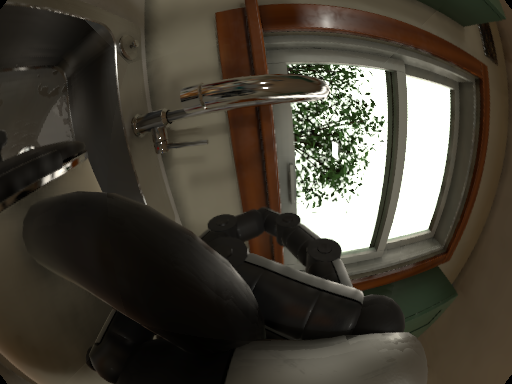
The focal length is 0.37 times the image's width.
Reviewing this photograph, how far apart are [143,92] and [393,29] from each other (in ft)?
2.106

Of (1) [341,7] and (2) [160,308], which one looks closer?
(2) [160,308]

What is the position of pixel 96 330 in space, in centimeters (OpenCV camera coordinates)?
(-6.6, 5.7, 4.3)

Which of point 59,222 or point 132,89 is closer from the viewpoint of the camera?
point 59,222

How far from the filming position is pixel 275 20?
292mm

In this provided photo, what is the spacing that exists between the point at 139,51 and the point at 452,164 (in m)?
1.171

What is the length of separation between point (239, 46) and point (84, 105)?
37.0 centimetres

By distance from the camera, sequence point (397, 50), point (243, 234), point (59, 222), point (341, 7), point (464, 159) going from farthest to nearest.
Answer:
point (464, 159) → point (397, 50) → point (341, 7) → point (243, 234) → point (59, 222)

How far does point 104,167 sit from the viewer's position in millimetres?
326

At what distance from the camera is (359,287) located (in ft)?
2.027

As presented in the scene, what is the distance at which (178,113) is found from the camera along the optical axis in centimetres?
32.0

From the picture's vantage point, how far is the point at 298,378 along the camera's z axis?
19 millimetres

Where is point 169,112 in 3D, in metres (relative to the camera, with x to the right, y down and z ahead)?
(-0.170, -0.156, 0.323)

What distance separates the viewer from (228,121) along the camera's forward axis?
1.318 ft

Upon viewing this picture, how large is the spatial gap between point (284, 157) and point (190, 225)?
342 millimetres

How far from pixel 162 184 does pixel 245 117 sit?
10.24 inches

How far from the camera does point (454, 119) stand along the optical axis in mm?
424

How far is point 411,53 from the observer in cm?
30.5

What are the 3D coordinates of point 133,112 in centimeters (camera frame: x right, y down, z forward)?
(-26.0, -16.9, 31.9)

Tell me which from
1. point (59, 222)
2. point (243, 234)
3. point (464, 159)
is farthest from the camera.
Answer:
point (464, 159)

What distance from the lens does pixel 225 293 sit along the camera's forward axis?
0.099 ft

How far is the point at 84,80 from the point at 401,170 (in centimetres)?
92.0

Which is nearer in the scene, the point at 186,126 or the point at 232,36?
the point at 232,36
